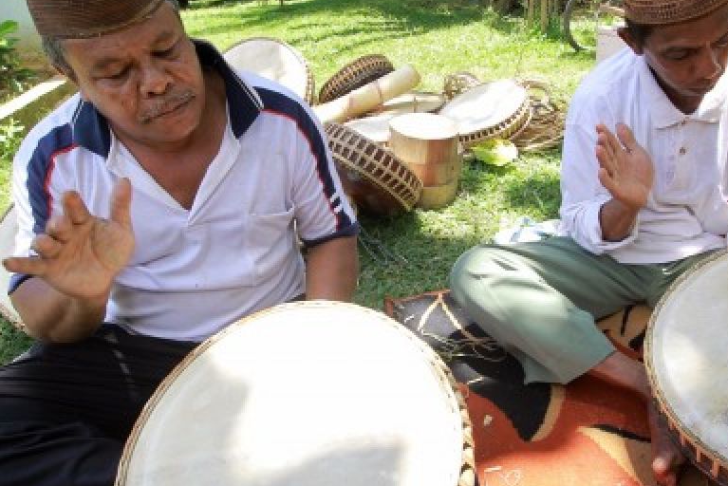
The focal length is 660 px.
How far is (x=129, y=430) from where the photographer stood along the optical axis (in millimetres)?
1823

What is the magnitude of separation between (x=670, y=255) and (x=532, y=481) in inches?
35.1

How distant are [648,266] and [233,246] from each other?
1.36 meters

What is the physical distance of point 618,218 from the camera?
1977 mm

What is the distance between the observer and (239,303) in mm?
1857

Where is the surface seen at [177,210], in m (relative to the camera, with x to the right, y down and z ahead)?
(-0.46, -0.08, 1.74)

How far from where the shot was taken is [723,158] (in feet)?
6.61

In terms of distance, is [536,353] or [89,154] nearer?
[89,154]

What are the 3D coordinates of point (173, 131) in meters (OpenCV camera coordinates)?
(-0.44, -0.26, 1.62)

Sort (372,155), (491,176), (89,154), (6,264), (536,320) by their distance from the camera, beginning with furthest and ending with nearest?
(491,176), (372,155), (536,320), (89,154), (6,264)

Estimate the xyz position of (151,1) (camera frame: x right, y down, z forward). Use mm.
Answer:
(-463, -533, 1539)

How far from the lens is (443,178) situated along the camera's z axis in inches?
134

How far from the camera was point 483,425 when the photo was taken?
207 centimetres

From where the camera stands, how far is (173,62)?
1.58m

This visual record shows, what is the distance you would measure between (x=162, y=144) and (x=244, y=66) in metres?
2.63

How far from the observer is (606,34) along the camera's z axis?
387 centimetres

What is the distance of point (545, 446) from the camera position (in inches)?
76.8

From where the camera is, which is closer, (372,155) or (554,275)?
(554,275)

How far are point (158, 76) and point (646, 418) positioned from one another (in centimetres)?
171

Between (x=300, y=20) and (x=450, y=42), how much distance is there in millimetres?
3427

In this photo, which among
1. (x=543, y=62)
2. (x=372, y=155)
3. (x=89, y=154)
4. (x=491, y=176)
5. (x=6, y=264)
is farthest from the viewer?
(x=543, y=62)

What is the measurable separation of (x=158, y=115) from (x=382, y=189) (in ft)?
5.27

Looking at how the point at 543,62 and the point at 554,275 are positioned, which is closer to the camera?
the point at 554,275
